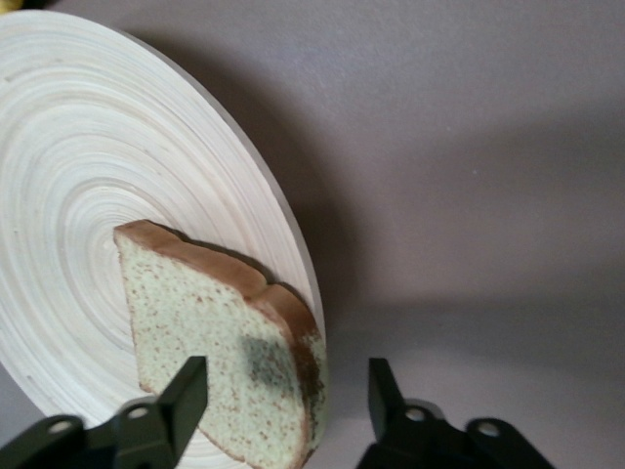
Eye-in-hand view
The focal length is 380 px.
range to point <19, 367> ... 30 centimetres
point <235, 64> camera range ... 18 centimetres
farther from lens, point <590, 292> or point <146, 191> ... Point <146, 191>
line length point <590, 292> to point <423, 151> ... 9 centimetres
